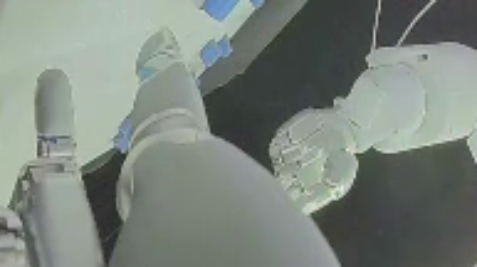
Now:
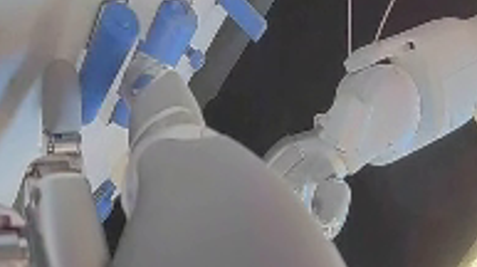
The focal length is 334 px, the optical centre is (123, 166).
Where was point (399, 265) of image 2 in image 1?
out of view
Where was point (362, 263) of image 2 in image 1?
[351, 266]
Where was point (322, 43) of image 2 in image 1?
[348, 44]
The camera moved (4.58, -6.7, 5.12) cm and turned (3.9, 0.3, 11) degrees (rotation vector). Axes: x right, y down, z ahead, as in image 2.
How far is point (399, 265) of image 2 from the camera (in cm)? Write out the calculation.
Same point in image 1: out of view, so can't triangulate
Depth: about 86.1 cm
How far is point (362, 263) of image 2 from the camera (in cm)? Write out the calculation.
Same point in image 1: (351, 266)
Lens distortion: too large to triangulate
Depth: about 91.8 cm
